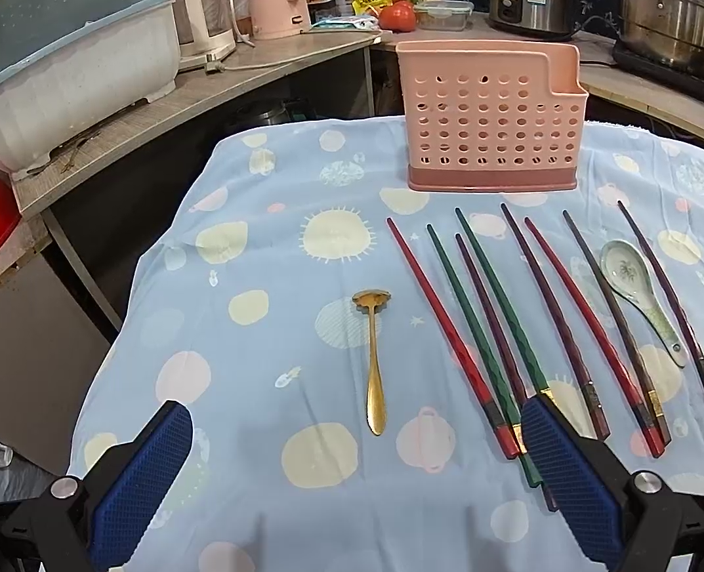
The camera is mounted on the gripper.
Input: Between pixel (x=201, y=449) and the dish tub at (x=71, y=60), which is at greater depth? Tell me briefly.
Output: The dish tub at (x=71, y=60) is deeper.
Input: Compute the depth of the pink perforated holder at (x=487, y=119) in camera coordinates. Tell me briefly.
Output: 33.7 cm.
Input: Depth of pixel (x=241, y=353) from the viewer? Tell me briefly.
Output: That's 28.1 cm.
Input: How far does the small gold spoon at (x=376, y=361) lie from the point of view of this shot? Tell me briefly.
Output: Depth: 26.3 cm.
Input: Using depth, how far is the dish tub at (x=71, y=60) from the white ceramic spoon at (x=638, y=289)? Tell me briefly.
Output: I'd say 74.9 cm.
